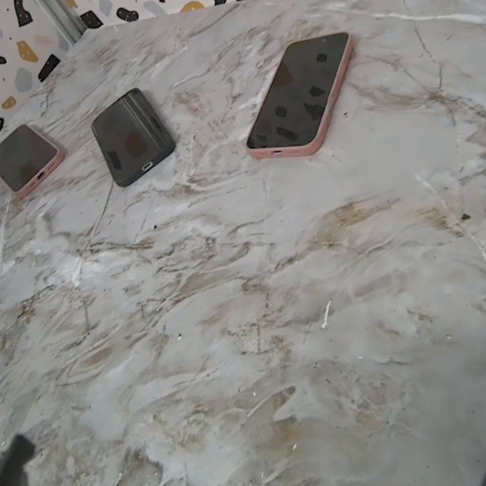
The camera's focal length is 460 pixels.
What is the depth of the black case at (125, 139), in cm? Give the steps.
Real size ≈ 7.5 cm
Edges: (103, 157), (157, 116)
Size in the image = √((157 − 103)² + (157 − 116)²) = 68 px
Depth = focal length × real size / size in the image = 460 × 7.5 / 68 = 50.7 cm
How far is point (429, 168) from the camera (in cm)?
33.4
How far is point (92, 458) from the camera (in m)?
0.31
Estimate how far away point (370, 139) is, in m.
0.38
